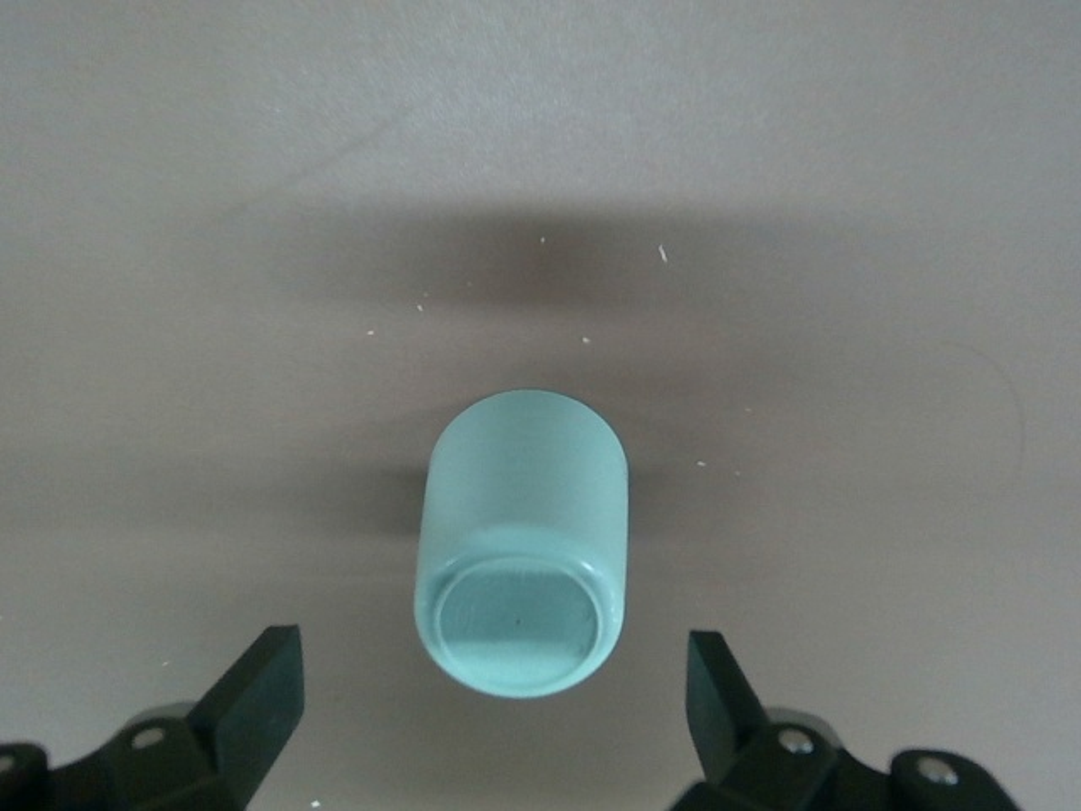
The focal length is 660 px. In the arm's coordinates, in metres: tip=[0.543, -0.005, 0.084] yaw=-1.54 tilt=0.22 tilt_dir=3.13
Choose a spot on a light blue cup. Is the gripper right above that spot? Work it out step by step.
Light blue cup: pixel (524, 527)
Where the gripper would land: (503, 625)
Offset right in the picture ≈ 0.006 m
Offset up in the picture ≈ 0.026 m
Picture right, in the arm's axes = (cos(yaw), sin(yaw)) = (cos(-1.54), sin(-1.54)) = (0.031, -1.000)
Picture up, in the arm's axes = (-sin(yaw), cos(yaw)) = (1.000, 0.031)
Move = offset right × picture right + offset up × picture up = 0.006 × (0.031, -1.000) + 0.026 × (1.000, 0.031) = (0.026, -0.005) m
Goal = tip + move = (0.543, -0.005) + (0.026, -0.005) = (0.569, -0.010) m
Distance to move = √(0.026² + (-0.005)²) = 0.026 m
Lined up (within 0.02 m)? 0.026 ≥ 0.02, so no
